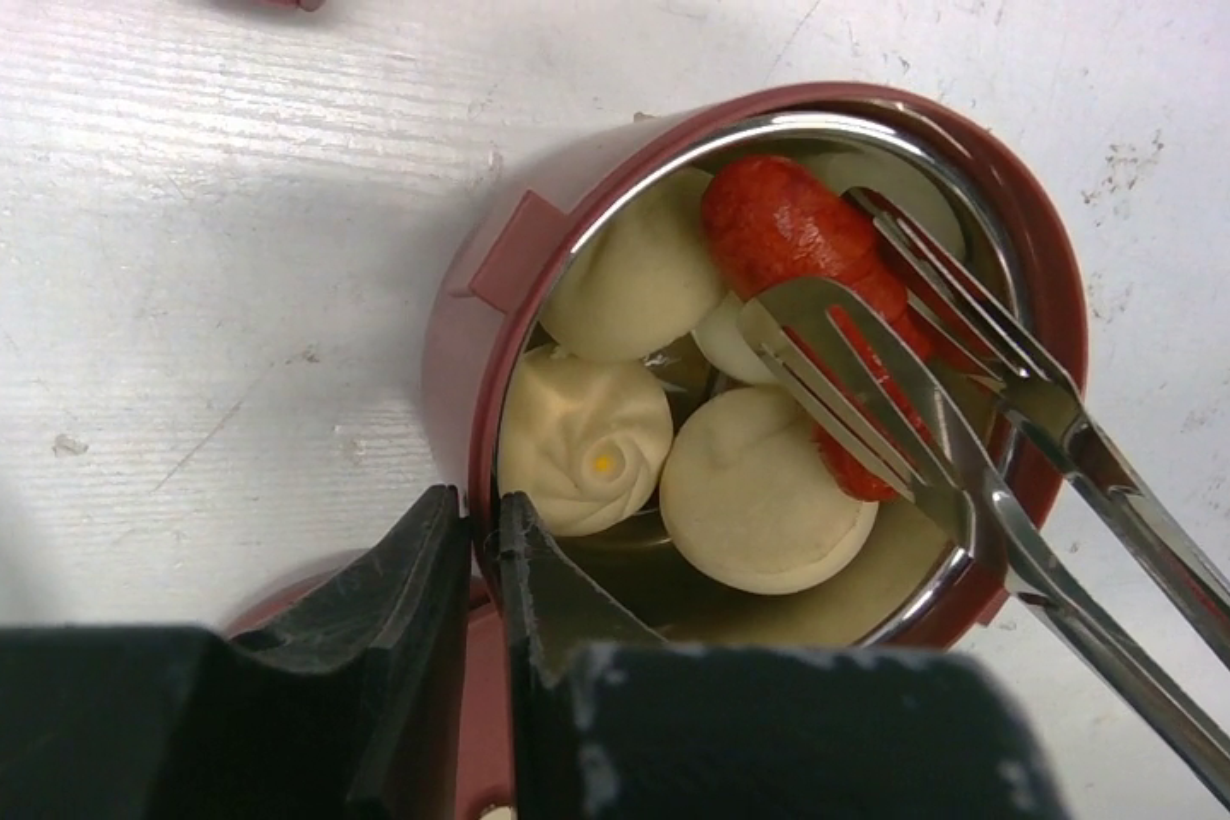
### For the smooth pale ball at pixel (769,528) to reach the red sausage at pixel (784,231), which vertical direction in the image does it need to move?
up

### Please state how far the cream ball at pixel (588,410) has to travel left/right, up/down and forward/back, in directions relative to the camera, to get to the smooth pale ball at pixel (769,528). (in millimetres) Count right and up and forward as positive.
(45, -30, -8)

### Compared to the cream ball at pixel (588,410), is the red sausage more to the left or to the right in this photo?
right

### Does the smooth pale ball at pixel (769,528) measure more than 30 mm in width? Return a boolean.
True

